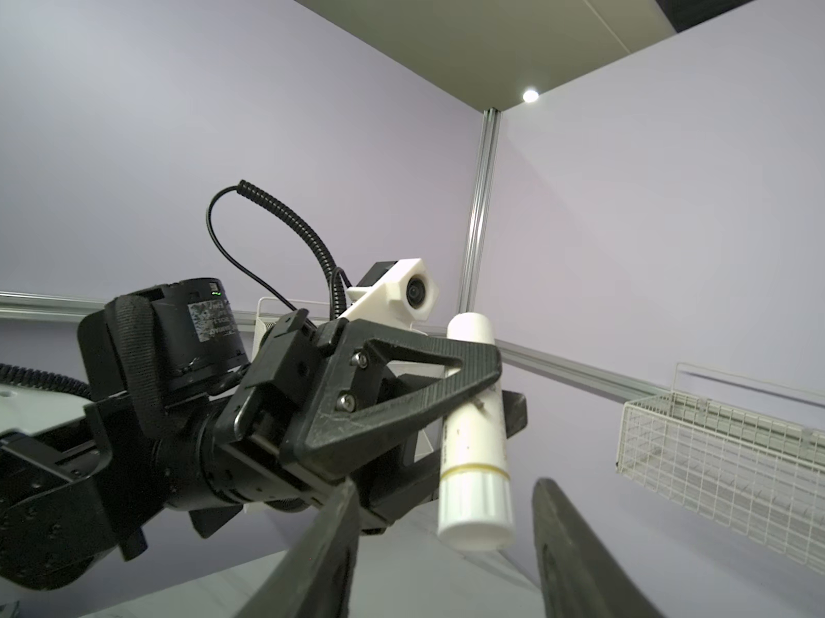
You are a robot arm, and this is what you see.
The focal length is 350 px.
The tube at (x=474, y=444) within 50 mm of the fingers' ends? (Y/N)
Y
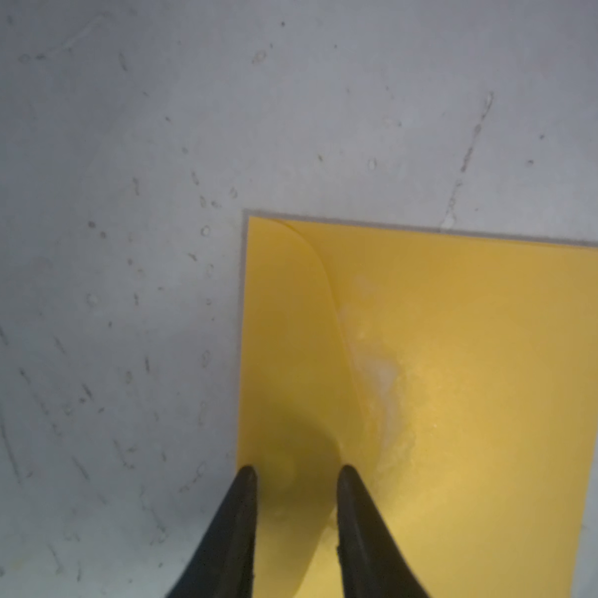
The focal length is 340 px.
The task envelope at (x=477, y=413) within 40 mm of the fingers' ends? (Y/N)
N
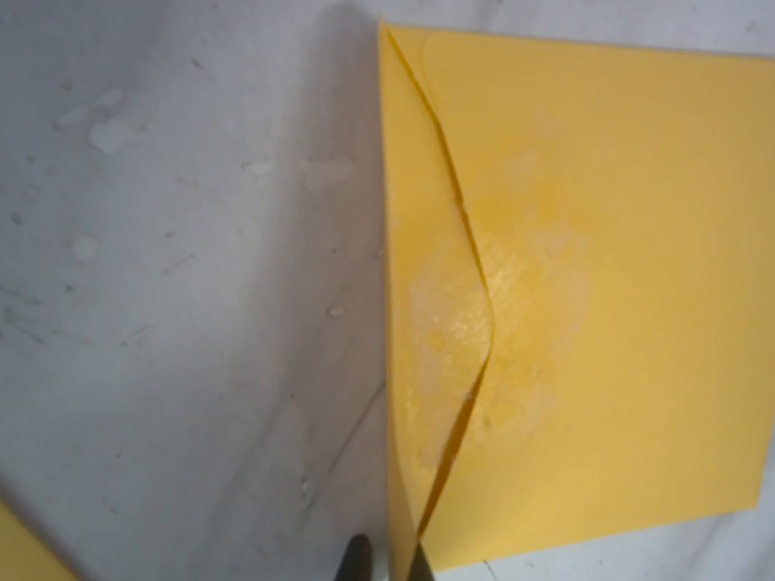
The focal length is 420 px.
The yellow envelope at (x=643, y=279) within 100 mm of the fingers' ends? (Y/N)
Y
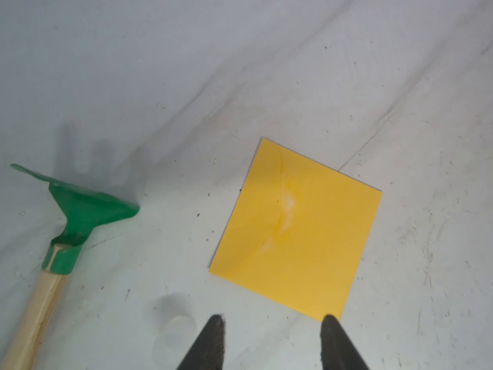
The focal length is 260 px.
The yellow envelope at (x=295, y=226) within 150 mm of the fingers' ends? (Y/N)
Y
